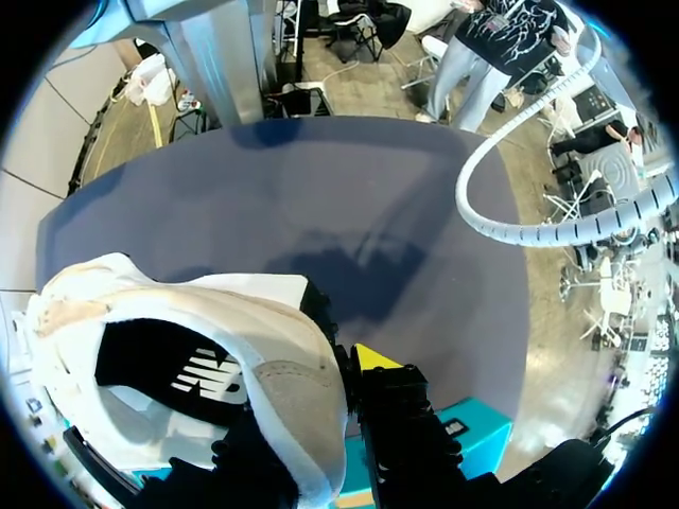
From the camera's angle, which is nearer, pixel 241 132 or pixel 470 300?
pixel 241 132

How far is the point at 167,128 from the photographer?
1.04 metres

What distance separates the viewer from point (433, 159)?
417mm

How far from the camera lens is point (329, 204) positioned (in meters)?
0.37

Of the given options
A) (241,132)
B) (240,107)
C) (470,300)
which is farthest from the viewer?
(240,107)

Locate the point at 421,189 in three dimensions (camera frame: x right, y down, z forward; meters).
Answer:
(0.164, -0.138, 0.404)

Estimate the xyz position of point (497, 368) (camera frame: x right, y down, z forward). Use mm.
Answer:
(389, 266, 398)

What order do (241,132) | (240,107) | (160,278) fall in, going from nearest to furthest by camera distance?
(160,278), (241,132), (240,107)

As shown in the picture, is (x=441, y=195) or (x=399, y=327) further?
(x=441, y=195)

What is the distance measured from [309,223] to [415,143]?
0.946 ft

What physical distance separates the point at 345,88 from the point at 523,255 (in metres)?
1.53

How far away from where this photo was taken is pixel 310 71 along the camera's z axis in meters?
1.25

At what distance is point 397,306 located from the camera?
0.37 meters

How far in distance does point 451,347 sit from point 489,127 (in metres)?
2.17

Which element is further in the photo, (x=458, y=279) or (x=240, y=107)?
(x=240, y=107)

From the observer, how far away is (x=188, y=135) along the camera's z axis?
781mm

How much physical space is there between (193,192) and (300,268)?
0.815ft

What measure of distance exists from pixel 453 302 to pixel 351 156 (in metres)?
0.34

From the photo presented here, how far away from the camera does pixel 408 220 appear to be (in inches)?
15.46

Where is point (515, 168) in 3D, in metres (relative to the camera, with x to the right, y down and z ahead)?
(1.640, -0.847, 1.464)

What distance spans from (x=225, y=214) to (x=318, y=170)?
0.594 feet

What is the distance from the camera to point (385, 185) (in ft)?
1.29

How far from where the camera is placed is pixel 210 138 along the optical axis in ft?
1.15
